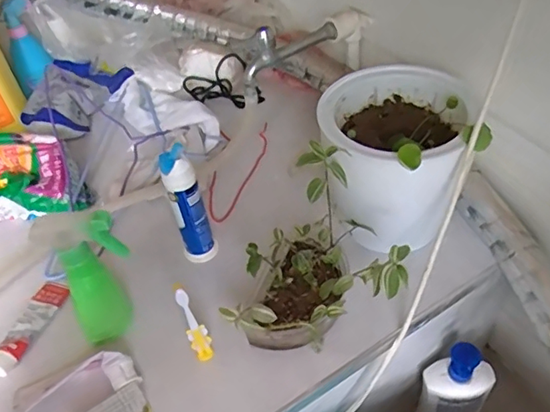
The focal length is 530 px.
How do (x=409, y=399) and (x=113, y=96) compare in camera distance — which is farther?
(x=113, y=96)

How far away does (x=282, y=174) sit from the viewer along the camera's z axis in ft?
2.612

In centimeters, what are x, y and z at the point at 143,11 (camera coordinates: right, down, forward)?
(-23.8, -35.2, 96.0)

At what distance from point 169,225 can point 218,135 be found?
0.584 feet

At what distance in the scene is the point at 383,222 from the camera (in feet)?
2.049

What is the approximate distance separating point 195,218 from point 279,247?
0.360 ft

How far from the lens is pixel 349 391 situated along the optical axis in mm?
644

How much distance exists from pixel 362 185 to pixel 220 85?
0.456 m

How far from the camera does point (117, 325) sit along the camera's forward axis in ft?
2.014

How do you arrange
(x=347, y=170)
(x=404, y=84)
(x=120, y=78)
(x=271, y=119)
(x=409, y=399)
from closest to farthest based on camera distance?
(x=347, y=170) → (x=404, y=84) → (x=409, y=399) → (x=271, y=119) → (x=120, y=78)

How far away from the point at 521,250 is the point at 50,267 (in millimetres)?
590

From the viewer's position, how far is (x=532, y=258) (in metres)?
0.605

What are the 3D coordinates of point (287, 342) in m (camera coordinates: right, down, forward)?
(0.014, 0.148, 0.576)

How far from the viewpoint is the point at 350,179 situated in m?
0.583

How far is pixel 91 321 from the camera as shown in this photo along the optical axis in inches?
23.66

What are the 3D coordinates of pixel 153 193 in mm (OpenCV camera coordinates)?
(-178, -19, 775)

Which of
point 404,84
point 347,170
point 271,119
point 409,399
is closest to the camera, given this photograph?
point 347,170

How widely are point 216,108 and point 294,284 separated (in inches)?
17.97

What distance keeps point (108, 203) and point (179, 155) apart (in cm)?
21.2

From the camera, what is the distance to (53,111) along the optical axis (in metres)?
0.890

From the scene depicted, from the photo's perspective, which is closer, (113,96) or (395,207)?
(395,207)

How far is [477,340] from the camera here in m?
0.837

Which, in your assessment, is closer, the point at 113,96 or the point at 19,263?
the point at 19,263
